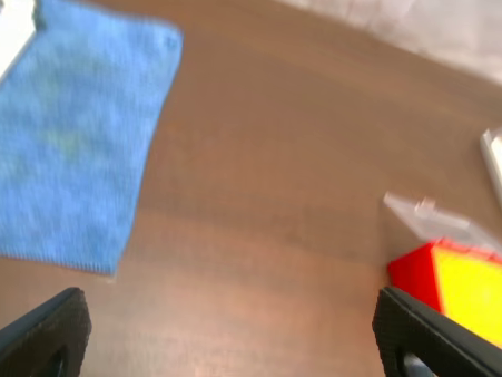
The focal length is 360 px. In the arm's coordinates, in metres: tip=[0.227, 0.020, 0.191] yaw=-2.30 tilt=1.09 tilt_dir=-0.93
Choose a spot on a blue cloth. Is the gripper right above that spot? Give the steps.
Blue cloth: pixel (21, 192)
Where the gripper would land: (137, 372)
Error right in the picture ≈ -0.116 m
Error up in the picture ≈ 0.122 m
Picture right, in the arm's axes = (cos(yaw), sin(yaw)) = (cos(-2.30), sin(-2.30)) = (-0.666, -0.746)
Picture up, in the arm's axes = (-sin(yaw), cos(yaw)) = (0.746, -0.666)
Move = error right × picture right + error up × picture up = -0.116 × (-0.666, -0.746) + 0.122 × (0.746, -0.666) = (0.168, 0.005) m
Goal = tip + move = (0.227, 0.020) + (0.168, 0.005) = (0.395, 0.025) m
Length of the move = √(0.168² + 0.005²) = 0.168 m
Lined up (within 0.02 m)? 0.168 ≥ 0.02, so no
